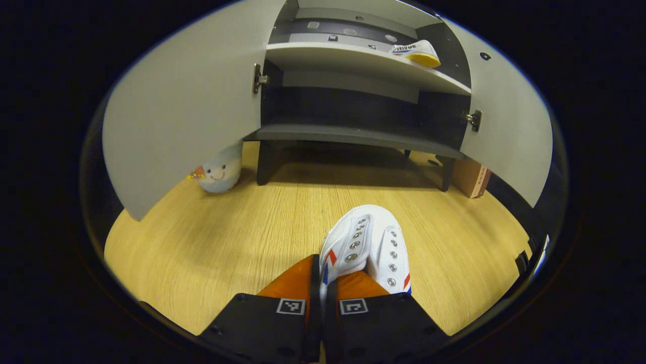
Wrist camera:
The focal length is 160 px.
How far off is pixel (x=218, y=109) from the shoe at (x=371, y=242)?
Answer: They're about 214 mm apart.
Is pixel (x=394, y=202) farther from the camera than pixel (x=430, y=277), or is it the other way around?
Answer: It's pixel (x=394, y=202).
Camera-to-shoe at (x=371, y=242) range?
Answer: I'd say 119 mm.
Verify: the plush toy at (x=219, y=171) has smaller depth from the camera than pixel (x=296, y=157).
Answer: Yes
What's the 3D distance pixel (x=257, y=111) to the plush toy at (x=219, y=171)?
Answer: Just about 133 mm.
So how far away from us is pixel (x=257, y=111) in this picture?
Answer: Approximately 237 mm.
